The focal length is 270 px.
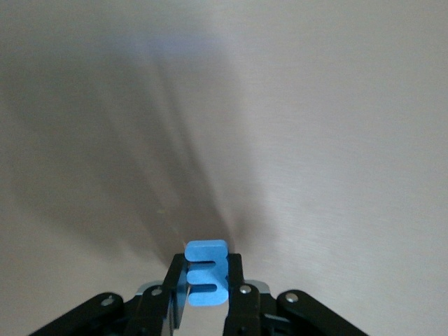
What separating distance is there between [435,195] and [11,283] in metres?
0.265

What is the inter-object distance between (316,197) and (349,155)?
1.26 inches

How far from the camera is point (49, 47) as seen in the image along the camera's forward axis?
149mm

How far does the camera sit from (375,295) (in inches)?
6.80

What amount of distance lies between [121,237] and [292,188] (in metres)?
0.107

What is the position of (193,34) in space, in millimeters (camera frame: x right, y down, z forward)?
(-18, -76, 151)

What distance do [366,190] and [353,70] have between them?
7.2cm

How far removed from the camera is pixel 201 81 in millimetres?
154

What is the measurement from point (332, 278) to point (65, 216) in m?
0.168

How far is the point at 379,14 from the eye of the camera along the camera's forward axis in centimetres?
15.3

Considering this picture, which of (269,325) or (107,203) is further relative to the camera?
(107,203)

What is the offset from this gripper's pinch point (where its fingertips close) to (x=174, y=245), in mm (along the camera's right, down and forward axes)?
(-20, -13, 0)

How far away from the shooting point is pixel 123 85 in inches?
6.02

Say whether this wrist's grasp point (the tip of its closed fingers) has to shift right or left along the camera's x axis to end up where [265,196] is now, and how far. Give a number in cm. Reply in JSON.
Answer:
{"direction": "right", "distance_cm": 3.5}

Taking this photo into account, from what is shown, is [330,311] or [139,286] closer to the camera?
[330,311]

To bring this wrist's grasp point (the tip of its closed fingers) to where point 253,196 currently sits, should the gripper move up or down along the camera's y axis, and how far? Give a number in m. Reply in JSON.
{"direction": "up", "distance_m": 0.043}

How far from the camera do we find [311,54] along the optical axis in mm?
154

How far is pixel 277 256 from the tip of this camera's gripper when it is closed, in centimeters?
4.4

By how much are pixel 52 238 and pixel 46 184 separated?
33 mm

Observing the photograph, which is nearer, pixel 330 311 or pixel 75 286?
pixel 330 311

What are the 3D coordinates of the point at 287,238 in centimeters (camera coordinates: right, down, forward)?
(3.8, 4.3, 16.7)

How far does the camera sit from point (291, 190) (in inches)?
6.43

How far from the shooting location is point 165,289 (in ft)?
0.390

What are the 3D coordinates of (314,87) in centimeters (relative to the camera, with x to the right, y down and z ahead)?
(5.2, -4.7, 15.6)

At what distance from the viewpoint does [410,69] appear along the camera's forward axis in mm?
157
